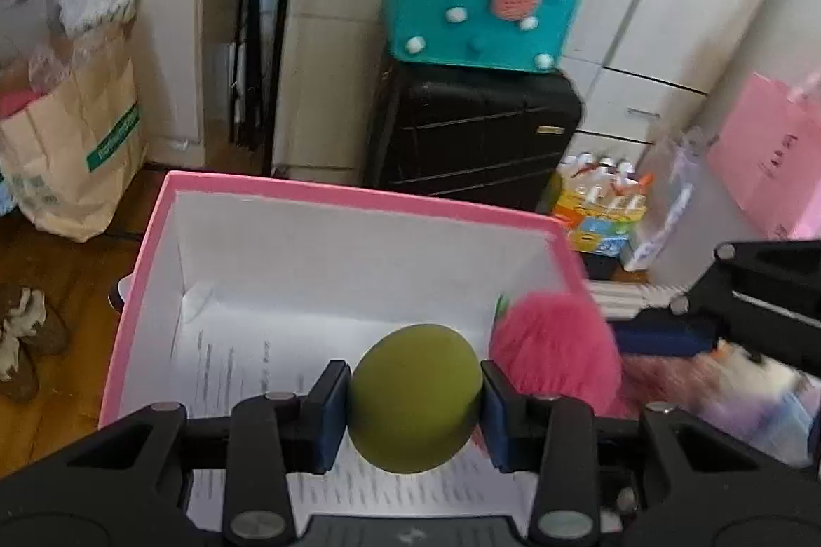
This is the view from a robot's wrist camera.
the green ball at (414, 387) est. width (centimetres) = 3.3
